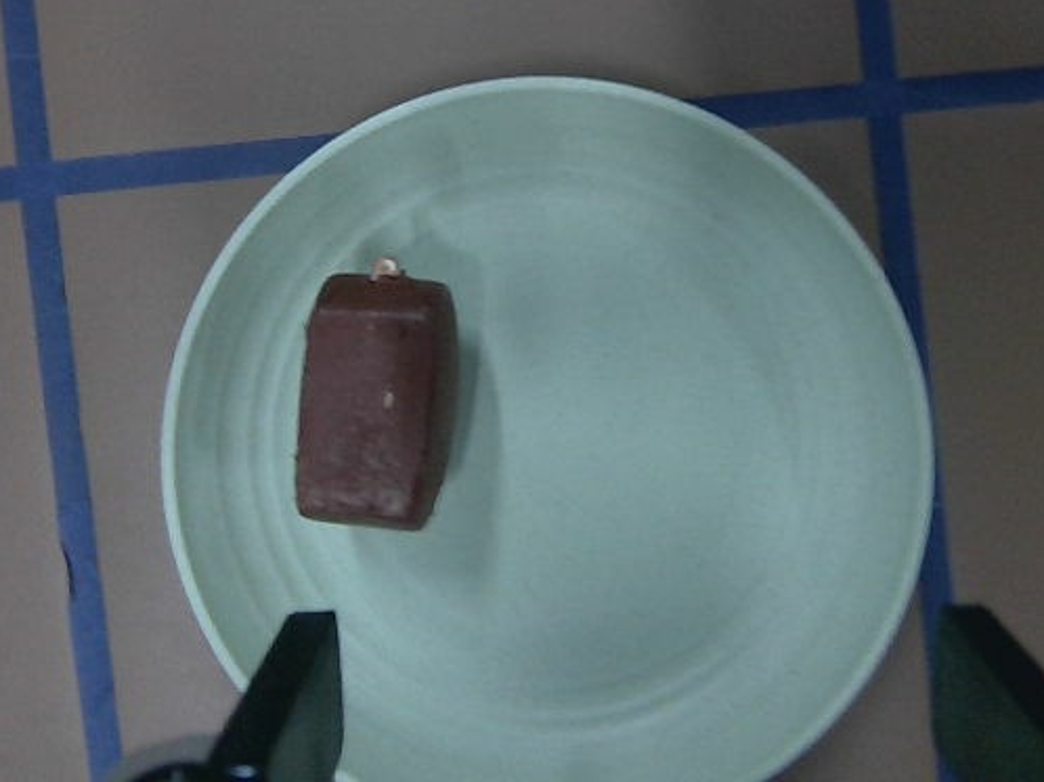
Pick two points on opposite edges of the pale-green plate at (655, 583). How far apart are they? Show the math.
True size ≈ 19.8 cm
Opposite edges: (164, 429), (929, 429)
Apparent size = 929 - 164 = 765 px
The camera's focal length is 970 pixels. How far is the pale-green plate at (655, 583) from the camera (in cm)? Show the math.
Distance = focal length · true size / apparent size = 970 · 19.8 / 765 = 25.1 cm
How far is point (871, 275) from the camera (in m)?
0.25
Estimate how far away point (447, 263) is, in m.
0.27
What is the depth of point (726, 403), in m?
0.27
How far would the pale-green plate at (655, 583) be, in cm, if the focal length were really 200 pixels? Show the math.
Distance = focal length · true size / apparent size = 200 · 19.8 / 765 = 5.2 cm
